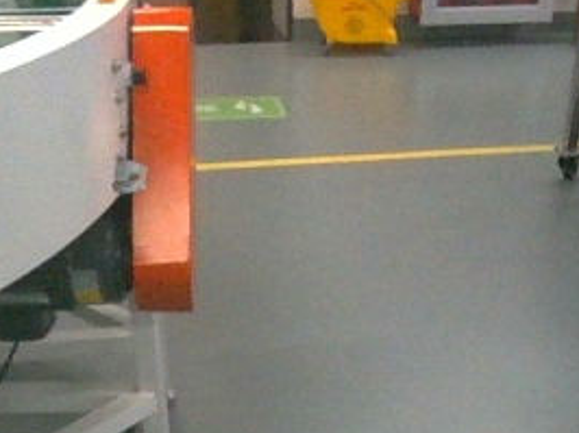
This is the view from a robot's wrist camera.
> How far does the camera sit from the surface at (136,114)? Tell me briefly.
1.26 meters, roughly.
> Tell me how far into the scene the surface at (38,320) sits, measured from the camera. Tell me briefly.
1.31 meters, roughly.
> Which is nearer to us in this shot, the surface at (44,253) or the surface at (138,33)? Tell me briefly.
The surface at (44,253) is nearer the lens.
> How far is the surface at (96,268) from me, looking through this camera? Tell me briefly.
It's roughly 1.25 meters from the lens.
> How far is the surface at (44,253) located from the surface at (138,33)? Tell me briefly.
Around 0.38 meters.
